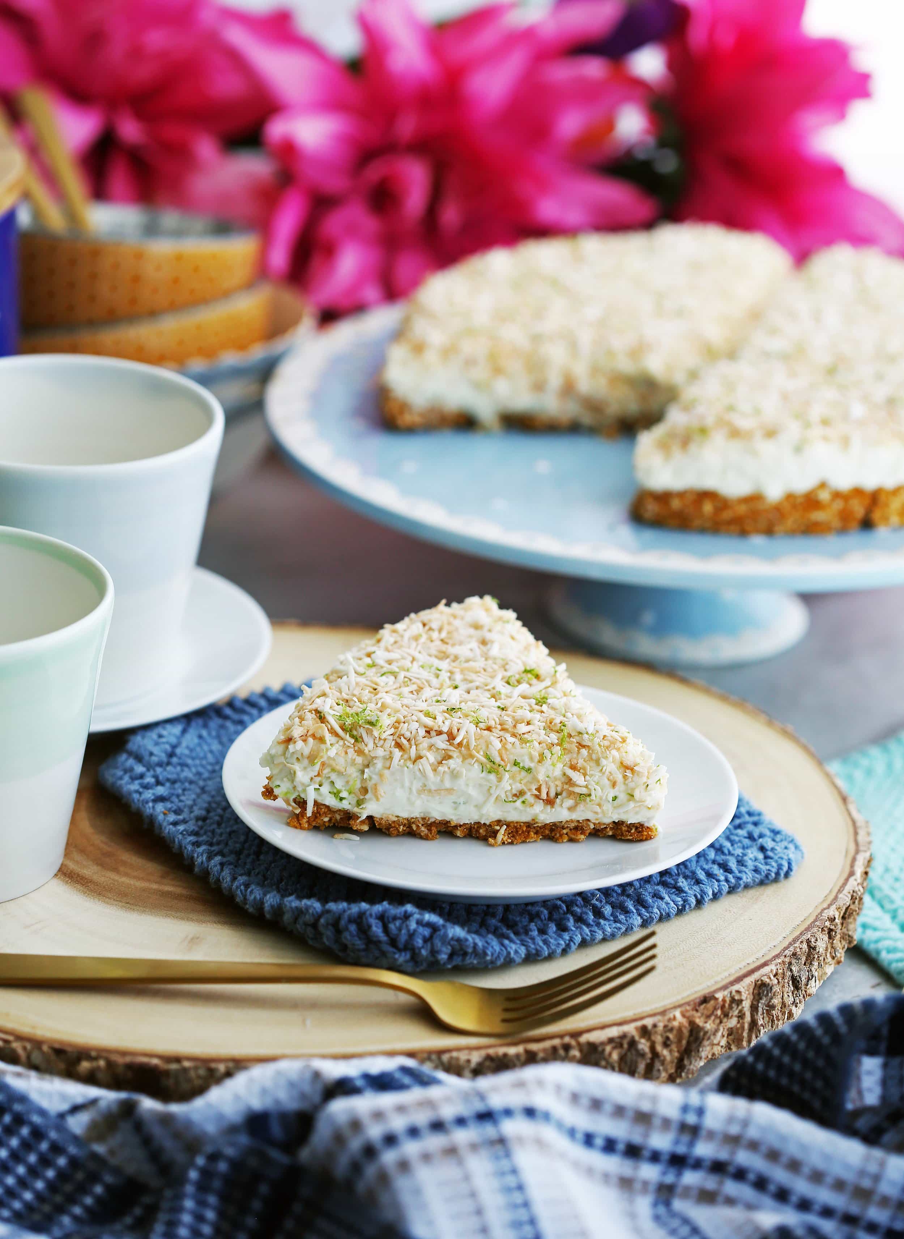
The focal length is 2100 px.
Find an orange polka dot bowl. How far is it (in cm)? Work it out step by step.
Position in the image: (200, 340)
Edge pixels: (19, 347), (314, 327)
Apparent span = √((314 − 19)² + (347 − 327)²) = 296 px
Real span ≈ 12.6 cm
Depth = focal length × real span ÷ apparent span = 2100 × 12.6 ÷ 296 = 89.4 cm
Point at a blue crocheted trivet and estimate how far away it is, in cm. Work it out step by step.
Position in the image: (388, 913)
Edge pixels: (101, 780), (789, 874)
Apparent span = √((789 − 101)² + (874 − 780)²) = 694 px
Real span ≈ 19.9 cm
Depth = focal length × real span ÷ apparent span = 2100 × 19.9 ÷ 694 = 60.2 cm
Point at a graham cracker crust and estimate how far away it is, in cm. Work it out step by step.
Position in the image: (458, 828)
Edge pixels: (261, 794), (655, 835)
Apparent span = √((655 − 261)² + (835 − 794)²) = 396 px
Real span ≈ 11.4 cm
Depth = focal length × real span ÷ apparent span = 2100 × 11.4 ÷ 396 = 60.5 cm
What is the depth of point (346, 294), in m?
1.052
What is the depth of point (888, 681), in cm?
84.8
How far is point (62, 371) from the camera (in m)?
0.671
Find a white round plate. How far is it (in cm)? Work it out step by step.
Position in the image: (520, 862)
Edge pixels: (256, 833), (732, 814)
Apparent span = √((732 − 256)² + (833 − 814)²) = 476 px
Real span ≈ 13.6 cm
Depth = focal length × real span ÷ apparent span = 2100 × 13.6 ÷ 476 = 60.0 cm
